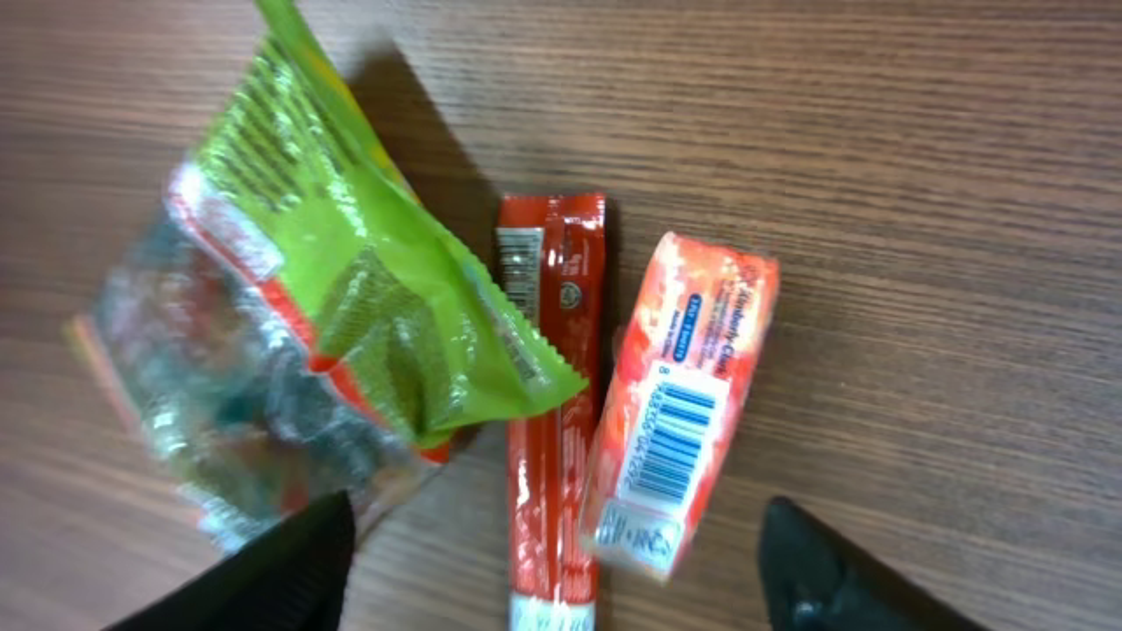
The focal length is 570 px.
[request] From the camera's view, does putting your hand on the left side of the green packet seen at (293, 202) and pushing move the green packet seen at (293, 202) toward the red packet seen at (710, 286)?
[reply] yes
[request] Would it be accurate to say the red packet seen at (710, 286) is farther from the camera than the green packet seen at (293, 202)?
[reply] no
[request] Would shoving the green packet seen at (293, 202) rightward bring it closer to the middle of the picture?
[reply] yes
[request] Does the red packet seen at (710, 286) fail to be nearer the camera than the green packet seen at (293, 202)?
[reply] no
